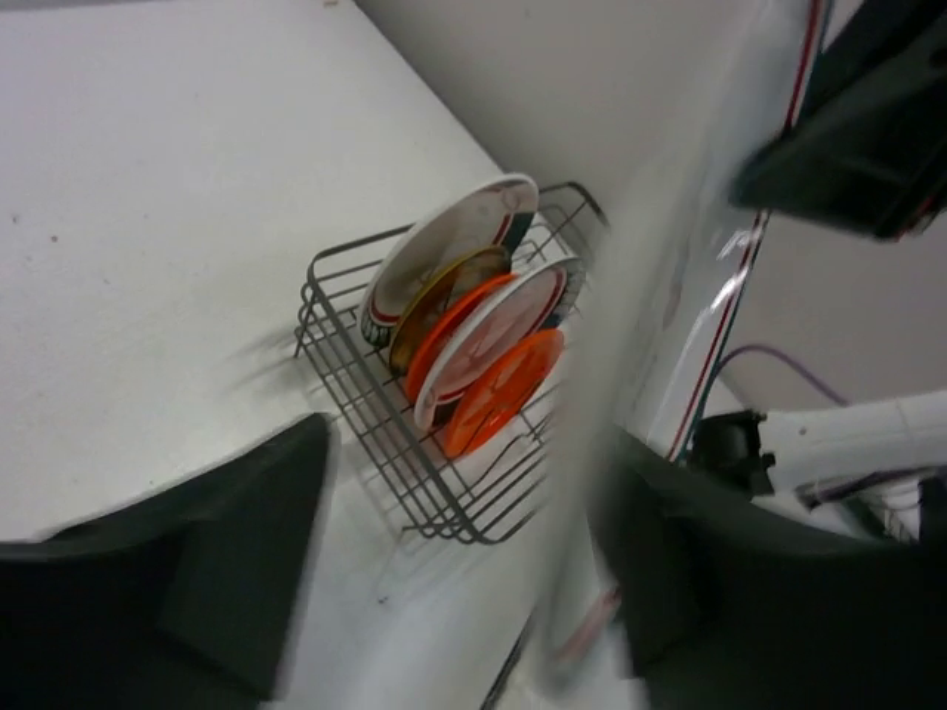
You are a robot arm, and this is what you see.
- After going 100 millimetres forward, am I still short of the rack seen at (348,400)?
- yes
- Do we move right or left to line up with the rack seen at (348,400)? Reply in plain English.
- That's left.
